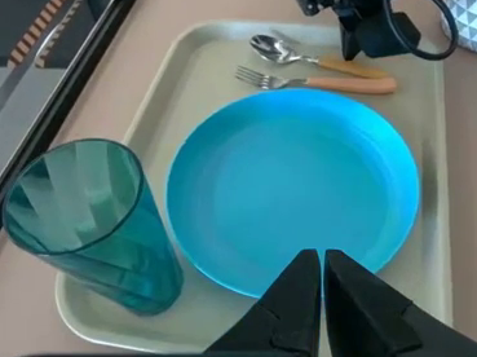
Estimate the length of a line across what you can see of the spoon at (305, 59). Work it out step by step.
Real size ≈ 16.3 cm
Edge pixels: (249, 42), (363, 77)
Size in pixels = √((363 − 249)² + (77 − 42)²) = 119 px
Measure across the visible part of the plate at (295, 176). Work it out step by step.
Real size ≈ 24.9 cm
Edge pixels: (169, 213), (414, 162)
Size in pixels = √((414 − 169)² + (213 − 162)²) = 250 px
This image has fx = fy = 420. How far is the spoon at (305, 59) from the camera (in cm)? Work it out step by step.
Distance from the camera = focal length × real size / size in pixels = 420 × 16.3 / 119 = 57.5 cm
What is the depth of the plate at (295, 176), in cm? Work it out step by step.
Distance from the camera = focal length × real size / size in pixels = 420 × 24.9 / 250 = 41.8 cm
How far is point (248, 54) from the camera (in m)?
0.577
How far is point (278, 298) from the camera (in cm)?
7.6
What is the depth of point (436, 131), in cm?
48.1
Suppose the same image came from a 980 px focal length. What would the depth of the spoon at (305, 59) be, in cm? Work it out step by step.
Distance from the camera = focal length × real size / size in pixels = 980 × 16.3 / 119 = 134.2 cm
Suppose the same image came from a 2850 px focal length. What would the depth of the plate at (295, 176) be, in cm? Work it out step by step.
Distance from the camera = focal length × real size / size in pixels = 2850 × 24.9 / 250 = 283.9 cm
